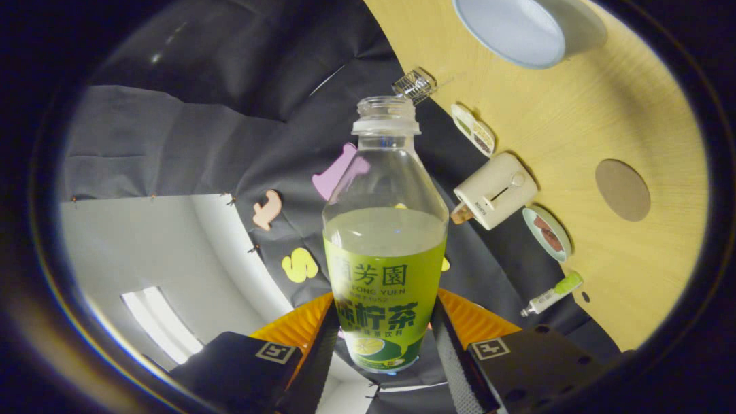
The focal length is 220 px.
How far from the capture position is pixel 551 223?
413mm

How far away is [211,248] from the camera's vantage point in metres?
1.418

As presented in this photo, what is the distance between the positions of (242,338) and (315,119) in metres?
1.064

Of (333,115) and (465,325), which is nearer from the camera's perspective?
(465,325)

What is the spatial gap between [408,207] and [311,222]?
100.3cm

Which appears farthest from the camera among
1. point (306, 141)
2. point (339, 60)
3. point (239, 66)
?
point (306, 141)

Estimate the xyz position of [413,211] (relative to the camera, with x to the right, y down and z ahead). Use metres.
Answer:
(0.019, 0.002, 0.088)

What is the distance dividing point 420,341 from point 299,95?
44.25 inches

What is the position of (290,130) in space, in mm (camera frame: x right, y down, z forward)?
(-415, -453, 1028)

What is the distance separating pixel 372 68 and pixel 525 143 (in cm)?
77.6

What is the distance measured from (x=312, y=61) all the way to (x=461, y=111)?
704 millimetres

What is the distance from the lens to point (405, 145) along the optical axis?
9.6cm

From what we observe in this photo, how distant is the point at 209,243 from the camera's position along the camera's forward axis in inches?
55.83

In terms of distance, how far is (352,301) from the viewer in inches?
3.81

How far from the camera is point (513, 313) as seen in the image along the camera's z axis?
0.624m

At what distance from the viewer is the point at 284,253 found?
45.21 inches

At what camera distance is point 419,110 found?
2.486ft

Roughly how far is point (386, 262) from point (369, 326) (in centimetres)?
4.8

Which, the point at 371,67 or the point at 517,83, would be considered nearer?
the point at 517,83

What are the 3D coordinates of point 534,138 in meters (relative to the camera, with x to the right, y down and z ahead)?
(0.335, -0.158, 0.325)

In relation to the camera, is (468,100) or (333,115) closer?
(468,100)

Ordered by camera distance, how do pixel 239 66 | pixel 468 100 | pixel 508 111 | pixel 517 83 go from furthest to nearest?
pixel 239 66, pixel 468 100, pixel 508 111, pixel 517 83

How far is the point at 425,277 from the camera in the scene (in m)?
0.093
